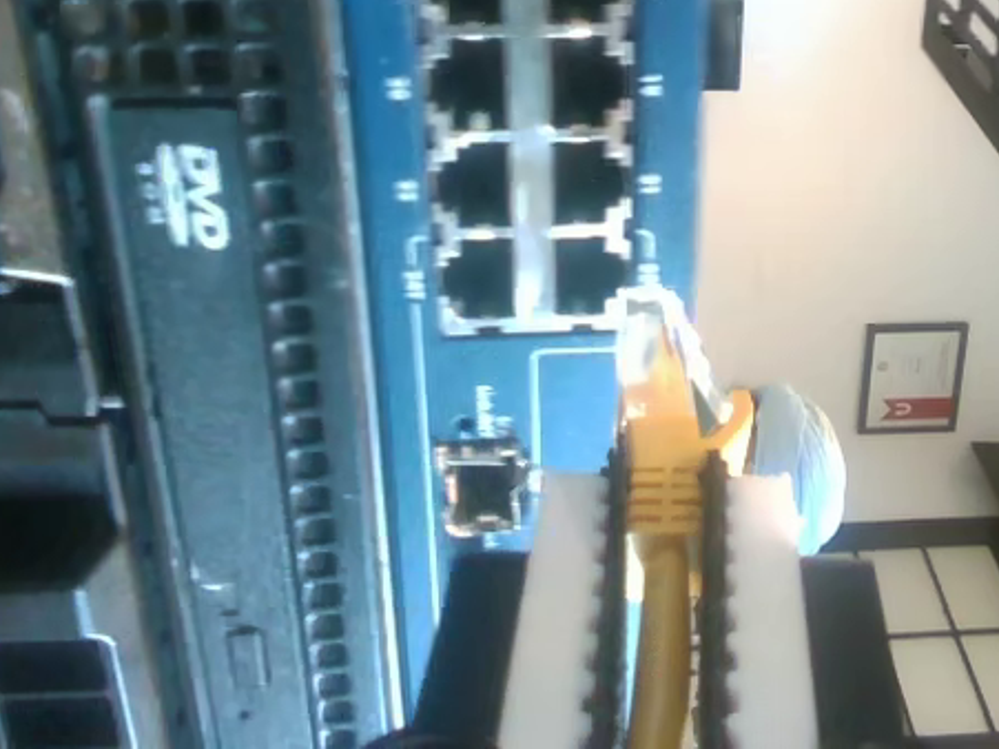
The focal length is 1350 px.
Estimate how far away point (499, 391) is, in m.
0.192
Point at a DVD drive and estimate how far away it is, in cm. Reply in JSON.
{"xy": [189, 220], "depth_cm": 16.0}
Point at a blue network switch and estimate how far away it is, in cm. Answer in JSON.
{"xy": [519, 18], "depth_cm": 16.5}
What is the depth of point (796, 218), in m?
3.767
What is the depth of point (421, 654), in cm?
21.0
